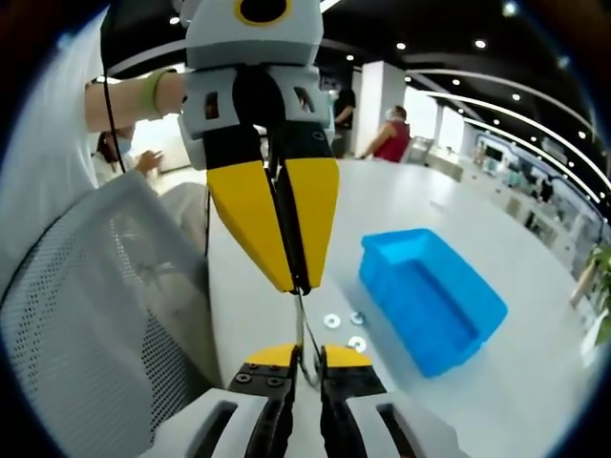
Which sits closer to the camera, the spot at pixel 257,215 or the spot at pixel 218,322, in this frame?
the spot at pixel 257,215
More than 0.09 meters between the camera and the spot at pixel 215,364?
yes
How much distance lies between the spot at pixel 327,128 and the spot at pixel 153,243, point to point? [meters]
0.207 meters
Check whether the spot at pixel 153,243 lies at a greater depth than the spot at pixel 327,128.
yes
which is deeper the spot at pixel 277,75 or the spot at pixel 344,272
the spot at pixel 344,272
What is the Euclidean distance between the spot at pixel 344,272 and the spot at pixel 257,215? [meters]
0.201 meters
